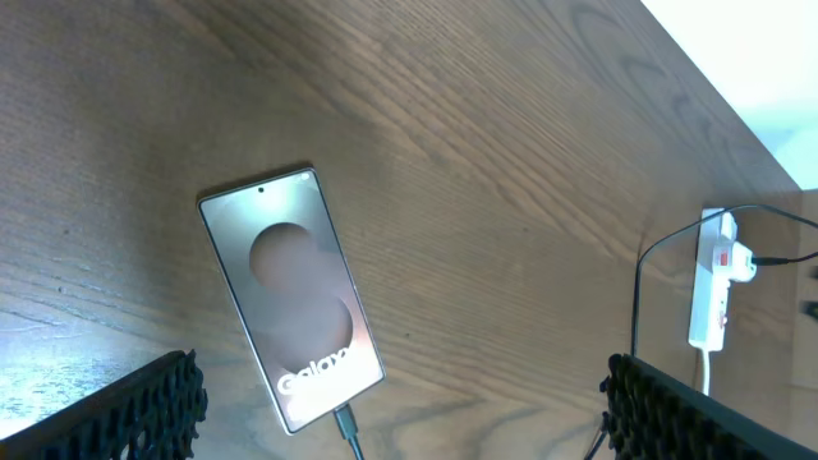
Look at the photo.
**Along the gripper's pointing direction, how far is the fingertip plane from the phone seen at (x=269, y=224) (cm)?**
roughly 17.1 centimeters

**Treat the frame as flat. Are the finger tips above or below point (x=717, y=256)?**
below

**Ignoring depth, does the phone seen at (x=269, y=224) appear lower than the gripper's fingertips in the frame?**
no

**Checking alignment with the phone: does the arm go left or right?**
left

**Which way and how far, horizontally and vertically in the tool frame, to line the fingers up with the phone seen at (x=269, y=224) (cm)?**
left: 9.2 centimeters, down: 4.2 centimeters

